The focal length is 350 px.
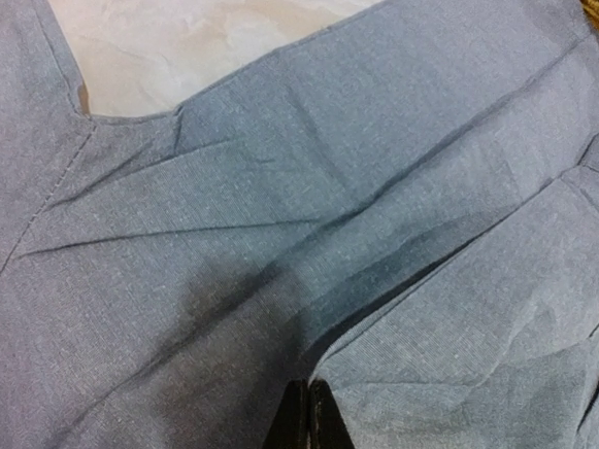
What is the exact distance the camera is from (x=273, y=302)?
0.108m

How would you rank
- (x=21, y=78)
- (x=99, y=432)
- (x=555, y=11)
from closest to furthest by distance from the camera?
1. (x=99, y=432)
2. (x=21, y=78)
3. (x=555, y=11)

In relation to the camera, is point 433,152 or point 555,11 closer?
point 433,152

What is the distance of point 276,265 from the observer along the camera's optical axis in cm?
11.5

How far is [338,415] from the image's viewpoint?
73mm

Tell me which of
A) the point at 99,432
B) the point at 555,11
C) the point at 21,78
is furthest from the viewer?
the point at 555,11

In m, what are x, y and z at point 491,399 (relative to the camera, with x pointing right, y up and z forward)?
(0.079, -0.073, 0.118)

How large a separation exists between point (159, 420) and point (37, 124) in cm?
11.5

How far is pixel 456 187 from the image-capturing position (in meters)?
0.127

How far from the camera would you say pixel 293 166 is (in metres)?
0.123

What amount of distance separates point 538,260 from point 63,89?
209mm

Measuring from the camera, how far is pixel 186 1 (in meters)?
0.132

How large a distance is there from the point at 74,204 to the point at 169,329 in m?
0.052

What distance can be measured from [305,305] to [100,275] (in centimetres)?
6.7

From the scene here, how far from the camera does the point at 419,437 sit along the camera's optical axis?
0.355ft

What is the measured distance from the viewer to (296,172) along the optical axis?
12.2 cm

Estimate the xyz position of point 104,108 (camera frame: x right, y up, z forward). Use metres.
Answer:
(-0.075, 0.044, 0.116)

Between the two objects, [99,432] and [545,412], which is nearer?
[99,432]

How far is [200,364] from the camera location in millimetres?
99

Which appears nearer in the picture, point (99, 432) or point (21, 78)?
point (99, 432)

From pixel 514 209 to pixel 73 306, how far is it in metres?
0.174

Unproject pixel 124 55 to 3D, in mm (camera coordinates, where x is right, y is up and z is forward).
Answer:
(-73, 70, 122)

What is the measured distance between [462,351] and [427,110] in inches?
4.01
